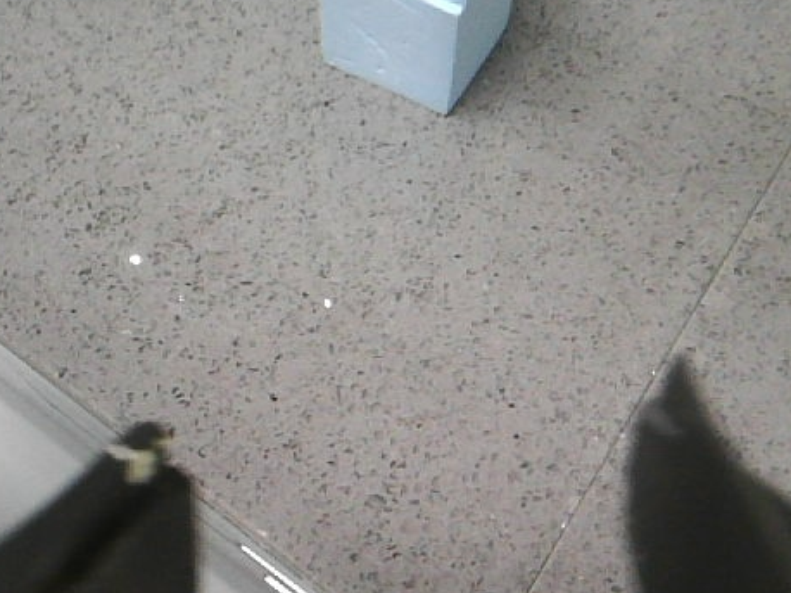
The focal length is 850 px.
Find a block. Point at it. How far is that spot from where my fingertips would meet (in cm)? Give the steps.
Where the fingertips would meet: pixel (408, 478), depth ≈ 11.7 cm
Block: pixel (420, 44), depth ≈ 32.2 cm
Forward = object depth − fingertip depth = 32.2 − 11.7 = 20.5 cm
Right of the fingertips ≈ 1.0 cm
Down from the fingertips ≈ -10.8 cm
Distance = √(forward² + right² + down²) = √(20.5² + 1.0² + (-10.8)²) = 23.2 cm
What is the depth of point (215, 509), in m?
0.273
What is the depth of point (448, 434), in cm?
28.5
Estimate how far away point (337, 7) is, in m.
0.331
